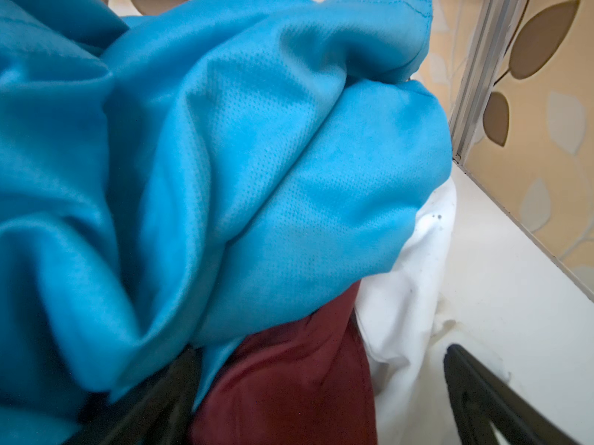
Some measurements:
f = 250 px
Homework: in the wrist camera image, how far above or below the gripper axis is the turquoise garment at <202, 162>? Tell me briefly.
You need 6.6 centimeters up.

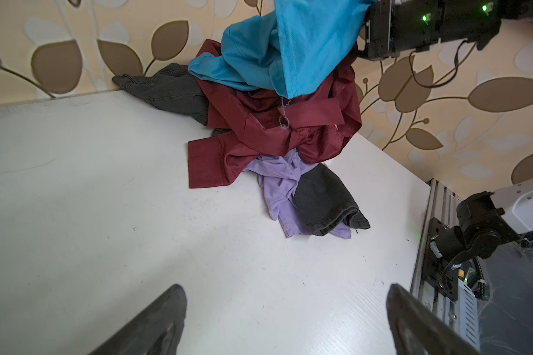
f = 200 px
Homework: in the wrist camera image, how far above or below the gripper axis is the cloth at <321, 117>? Tell me briefly.
You need 1.9 centimeters up.

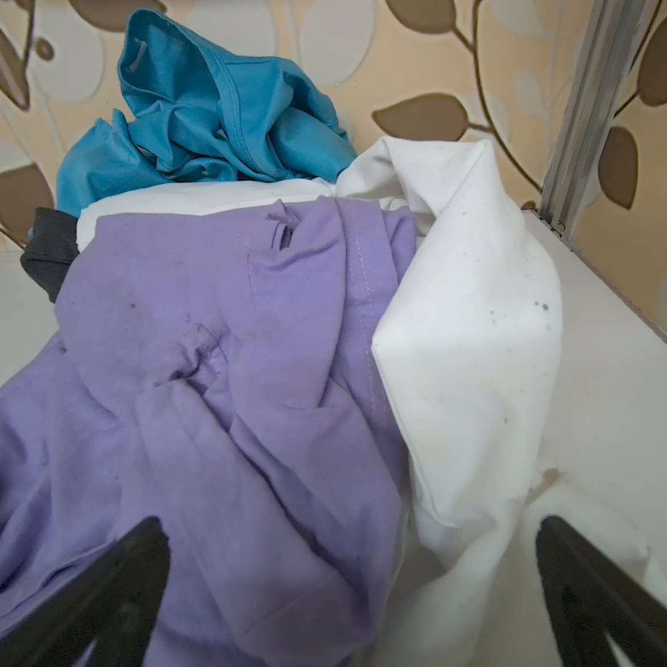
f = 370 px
Homework: in the wrist camera image, how far above or below the gripper axis is the turquoise garment at <234, 117>? Tell me briefly.
You need 9.2 centimeters up.

